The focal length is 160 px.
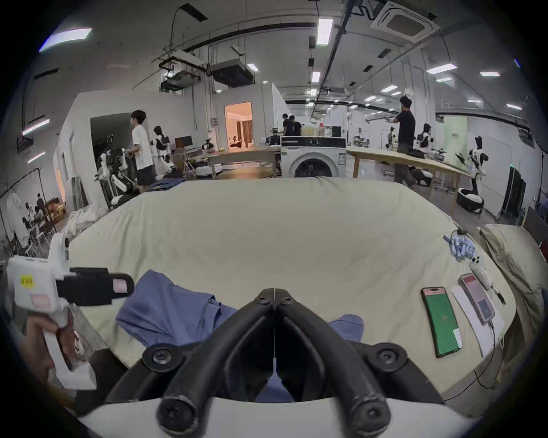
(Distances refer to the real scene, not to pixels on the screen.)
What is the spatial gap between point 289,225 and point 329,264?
195 mm

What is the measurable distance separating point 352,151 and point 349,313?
1.363 metres

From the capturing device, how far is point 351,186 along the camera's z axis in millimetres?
825

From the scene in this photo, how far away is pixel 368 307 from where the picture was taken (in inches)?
9.25

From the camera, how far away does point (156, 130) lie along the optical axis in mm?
2744

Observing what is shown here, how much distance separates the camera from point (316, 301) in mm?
264

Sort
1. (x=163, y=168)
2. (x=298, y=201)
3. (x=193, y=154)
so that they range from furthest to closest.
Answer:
(x=193, y=154) → (x=163, y=168) → (x=298, y=201)

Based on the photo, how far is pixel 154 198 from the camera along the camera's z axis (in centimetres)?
86.3

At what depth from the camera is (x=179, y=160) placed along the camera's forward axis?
13.224 ft

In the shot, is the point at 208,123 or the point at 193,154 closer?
the point at 193,154

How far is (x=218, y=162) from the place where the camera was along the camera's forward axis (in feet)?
5.366

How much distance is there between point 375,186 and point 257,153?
107.3 centimetres

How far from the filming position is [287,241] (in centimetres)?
43.1

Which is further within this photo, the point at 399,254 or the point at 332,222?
the point at 332,222

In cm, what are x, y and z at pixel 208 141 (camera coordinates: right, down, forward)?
(-161.4, -192.7, 349.8)

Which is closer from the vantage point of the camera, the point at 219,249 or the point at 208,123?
the point at 219,249

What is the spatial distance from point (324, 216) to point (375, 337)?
412 mm

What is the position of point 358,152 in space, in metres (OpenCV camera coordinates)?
(0.730, -0.571, 1.205)

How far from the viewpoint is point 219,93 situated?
4.988m

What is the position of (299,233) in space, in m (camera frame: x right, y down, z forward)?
(0.073, 0.041, 0.466)

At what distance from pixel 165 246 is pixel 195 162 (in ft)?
12.925

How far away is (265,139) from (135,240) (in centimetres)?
270.1

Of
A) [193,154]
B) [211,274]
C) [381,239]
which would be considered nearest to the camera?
[211,274]
